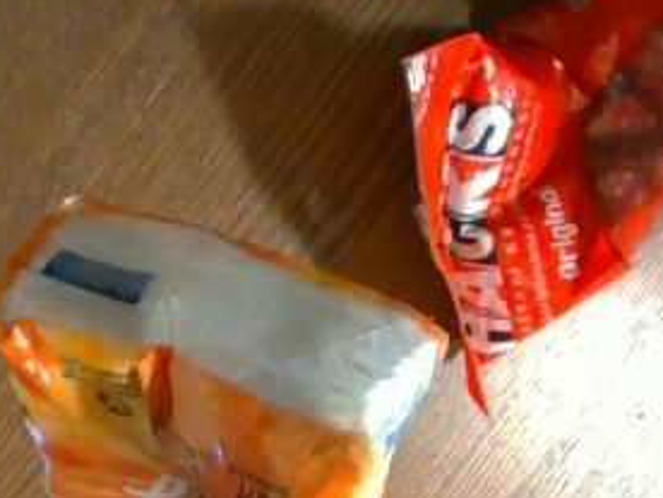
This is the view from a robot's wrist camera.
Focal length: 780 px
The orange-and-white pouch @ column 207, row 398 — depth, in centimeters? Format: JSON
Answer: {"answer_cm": 7.8}
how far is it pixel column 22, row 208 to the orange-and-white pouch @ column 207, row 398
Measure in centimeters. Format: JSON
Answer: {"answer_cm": 17.2}
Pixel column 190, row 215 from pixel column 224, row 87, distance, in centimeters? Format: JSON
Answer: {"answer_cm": 4.1}
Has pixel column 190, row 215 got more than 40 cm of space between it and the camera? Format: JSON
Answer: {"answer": false}
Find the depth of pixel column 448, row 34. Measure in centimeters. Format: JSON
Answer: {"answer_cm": 25.9}
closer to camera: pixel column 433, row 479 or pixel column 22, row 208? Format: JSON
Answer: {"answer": "pixel column 22, row 208"}
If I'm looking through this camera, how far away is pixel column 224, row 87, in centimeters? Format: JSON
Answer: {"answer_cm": 24.1}
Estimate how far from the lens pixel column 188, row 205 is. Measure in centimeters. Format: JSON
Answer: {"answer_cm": 24.1}
